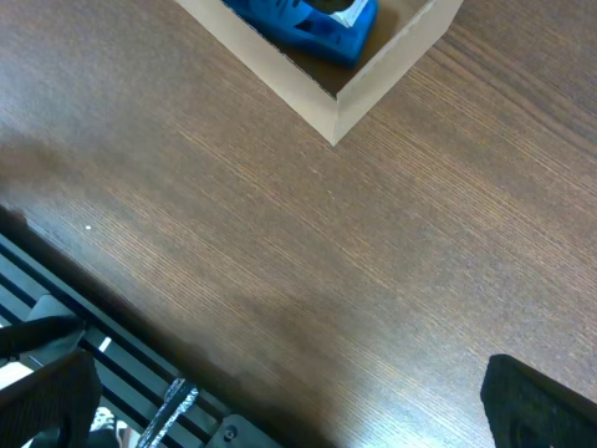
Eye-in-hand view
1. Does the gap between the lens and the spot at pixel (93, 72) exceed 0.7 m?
No
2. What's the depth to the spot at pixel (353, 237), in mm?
About 327 mm
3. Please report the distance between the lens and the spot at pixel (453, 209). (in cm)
About 32.4 cm
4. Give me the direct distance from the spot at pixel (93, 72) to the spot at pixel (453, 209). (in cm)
About 33.0 cm
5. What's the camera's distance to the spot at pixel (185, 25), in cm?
About 35.0 cm
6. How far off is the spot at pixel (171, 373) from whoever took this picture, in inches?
About 12.4 in
